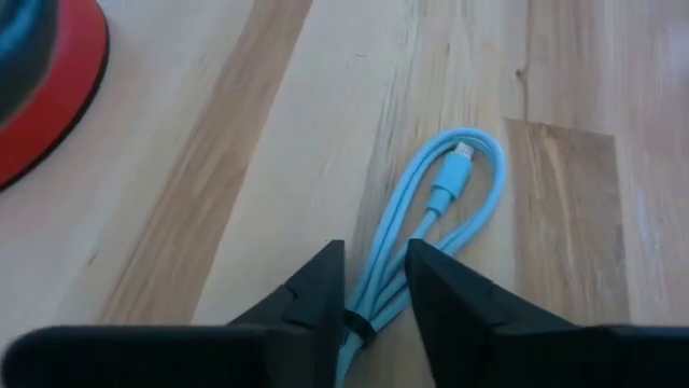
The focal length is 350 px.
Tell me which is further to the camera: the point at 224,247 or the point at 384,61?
the point at 384,61

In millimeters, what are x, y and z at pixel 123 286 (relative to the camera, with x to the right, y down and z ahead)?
(-65, 26, 100)

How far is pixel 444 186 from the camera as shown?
106 millimetres

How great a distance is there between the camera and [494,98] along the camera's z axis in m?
0.124

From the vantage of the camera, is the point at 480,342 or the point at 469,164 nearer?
the point at 480,342

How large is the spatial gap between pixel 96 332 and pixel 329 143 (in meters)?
0.088

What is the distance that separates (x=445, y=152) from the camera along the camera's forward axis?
0.113 metres

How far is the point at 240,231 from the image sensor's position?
105 millimetres

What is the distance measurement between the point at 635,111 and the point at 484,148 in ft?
0.194

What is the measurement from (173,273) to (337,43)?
0.099 meters

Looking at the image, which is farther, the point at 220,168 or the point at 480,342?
the point at 220,168

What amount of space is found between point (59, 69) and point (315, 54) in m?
0.096

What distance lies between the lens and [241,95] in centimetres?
12.4

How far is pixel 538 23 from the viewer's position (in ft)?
0.445

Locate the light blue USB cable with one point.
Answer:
(447, 199)

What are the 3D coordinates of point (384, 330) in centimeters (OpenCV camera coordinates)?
(1.0, 3.6, 9.5)

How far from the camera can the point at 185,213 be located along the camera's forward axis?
0.108 metres

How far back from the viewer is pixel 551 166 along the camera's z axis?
114mm
